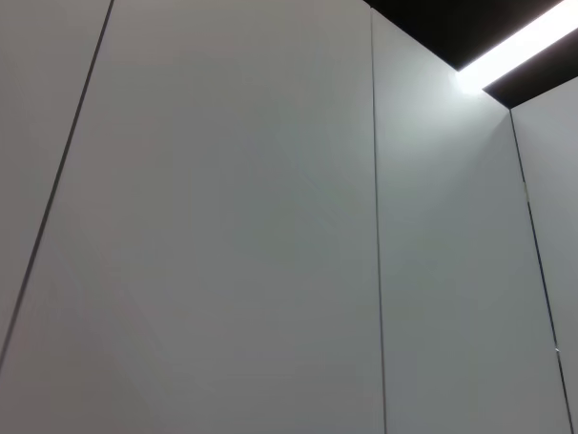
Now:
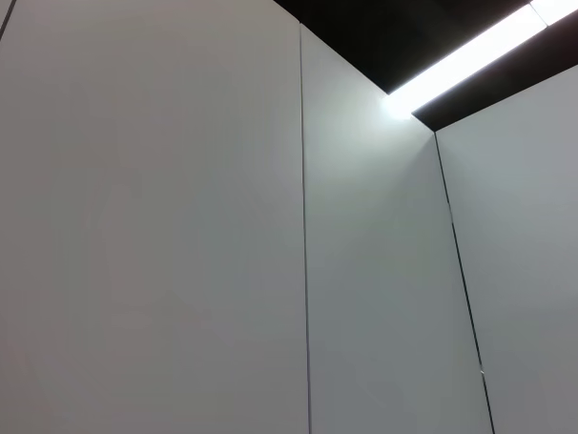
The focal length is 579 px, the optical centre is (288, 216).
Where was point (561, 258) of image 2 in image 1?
out of view
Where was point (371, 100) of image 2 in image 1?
[442, 79]
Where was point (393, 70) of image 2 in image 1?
[465, 45]
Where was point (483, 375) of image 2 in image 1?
[558, 353]
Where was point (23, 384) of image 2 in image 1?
[129, 353]
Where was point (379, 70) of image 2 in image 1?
[449, 46]
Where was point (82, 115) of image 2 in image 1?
[170, 111]
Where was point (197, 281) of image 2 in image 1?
[276, 263]
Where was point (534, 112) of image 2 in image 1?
out of view
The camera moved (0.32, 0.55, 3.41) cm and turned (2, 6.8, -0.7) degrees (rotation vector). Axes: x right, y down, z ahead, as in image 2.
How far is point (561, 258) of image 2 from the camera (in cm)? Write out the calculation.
Same point in image 1: out of view, so can't triangulate
Depth: about 95.8 cm
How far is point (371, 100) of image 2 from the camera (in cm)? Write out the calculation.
Same point in image 1: (442, 79)
Lens distortion: small
Corrected for the turn = (442, 79) rotated by (-2, -6.8, 0.7) degrees = (371, 105)
Parallax in y = 105 - 100 = 5 px, too small to triangulate
Depth: about 105.6 cm
